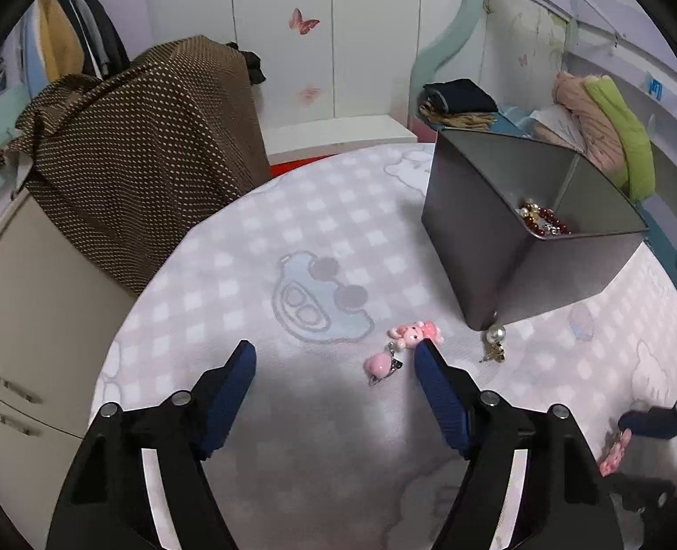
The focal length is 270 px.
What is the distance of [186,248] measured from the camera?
0.552 ft

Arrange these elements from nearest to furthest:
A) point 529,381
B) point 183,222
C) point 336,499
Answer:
point 336,499, point 529,381, point 183,222

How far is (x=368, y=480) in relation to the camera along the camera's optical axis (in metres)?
0.09

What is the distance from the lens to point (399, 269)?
0.15m

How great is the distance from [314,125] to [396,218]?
43.07 inches

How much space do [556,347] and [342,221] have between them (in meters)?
0.16

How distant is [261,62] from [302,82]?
0.20m

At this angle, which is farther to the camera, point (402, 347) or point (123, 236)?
point (123, 236)

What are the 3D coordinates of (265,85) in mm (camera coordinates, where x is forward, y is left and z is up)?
(916, 308, 806)

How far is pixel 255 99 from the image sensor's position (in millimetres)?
952

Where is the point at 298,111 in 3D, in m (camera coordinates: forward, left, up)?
(1.050, 0.179, 0.734)

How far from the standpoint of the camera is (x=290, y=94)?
0.98 meters

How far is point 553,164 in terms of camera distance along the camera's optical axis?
147mm

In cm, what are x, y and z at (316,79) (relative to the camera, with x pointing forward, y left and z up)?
(94.9, 9.4, 84.5)

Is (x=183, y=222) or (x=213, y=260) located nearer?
(x=213, y=260)

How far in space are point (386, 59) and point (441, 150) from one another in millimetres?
1205

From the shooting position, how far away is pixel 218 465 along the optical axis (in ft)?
0.29

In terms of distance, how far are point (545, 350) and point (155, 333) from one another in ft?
0.72

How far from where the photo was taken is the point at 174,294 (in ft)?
0.48

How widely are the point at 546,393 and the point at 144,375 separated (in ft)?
0.70

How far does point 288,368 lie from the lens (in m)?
0.12

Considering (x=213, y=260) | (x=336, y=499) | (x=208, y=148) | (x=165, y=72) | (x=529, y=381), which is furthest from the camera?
(x=208, y=148)

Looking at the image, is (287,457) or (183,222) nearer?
(287,457)
